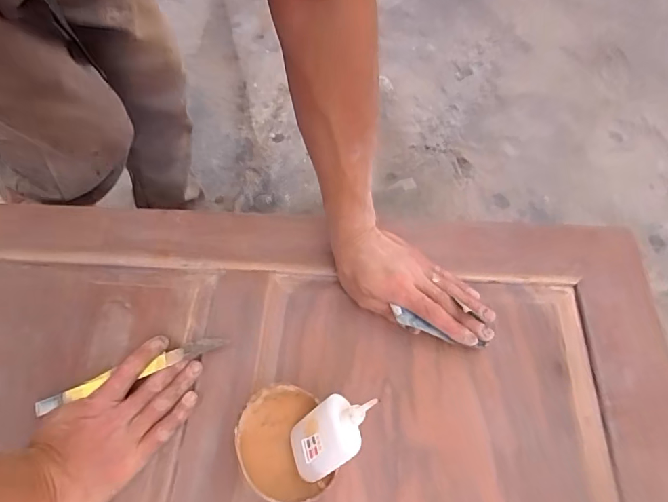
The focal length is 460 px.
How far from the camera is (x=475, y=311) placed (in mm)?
474

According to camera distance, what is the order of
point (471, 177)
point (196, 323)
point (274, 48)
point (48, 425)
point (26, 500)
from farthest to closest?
point (274, 48)
point (471, 177)
point (196, 323)
point (48, 425)
point (26, 500)

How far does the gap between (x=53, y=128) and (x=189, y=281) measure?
221mm

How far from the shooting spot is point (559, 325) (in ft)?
1.598

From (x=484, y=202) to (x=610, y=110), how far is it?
1.608 ft

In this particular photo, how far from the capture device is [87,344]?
1.613ft

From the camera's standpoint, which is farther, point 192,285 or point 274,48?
point 274,48

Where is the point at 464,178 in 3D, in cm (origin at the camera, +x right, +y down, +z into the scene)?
(32.3, -18.0, 115.0)

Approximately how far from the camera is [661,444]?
1.395 ft

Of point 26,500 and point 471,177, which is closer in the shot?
point 26,500

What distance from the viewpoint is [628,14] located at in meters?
1.462

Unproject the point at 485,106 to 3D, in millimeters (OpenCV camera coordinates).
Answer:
(424, -405, 1301)

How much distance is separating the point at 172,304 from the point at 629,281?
1.655 ft

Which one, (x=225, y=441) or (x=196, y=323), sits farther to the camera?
(x=196, y=323)

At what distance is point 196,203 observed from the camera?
93.7 cm

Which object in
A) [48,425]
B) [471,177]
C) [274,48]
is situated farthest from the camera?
[274,48]

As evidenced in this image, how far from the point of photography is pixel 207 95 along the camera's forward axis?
1.324m

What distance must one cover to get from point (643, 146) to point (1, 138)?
138.4 cm

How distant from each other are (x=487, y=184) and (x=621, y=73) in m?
0.595

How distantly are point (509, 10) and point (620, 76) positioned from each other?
0.419 m

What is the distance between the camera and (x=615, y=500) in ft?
1.344

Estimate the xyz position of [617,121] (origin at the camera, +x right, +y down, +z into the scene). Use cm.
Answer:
(76.7, -34.9, 125.6)

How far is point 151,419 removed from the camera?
43.8 centimetres
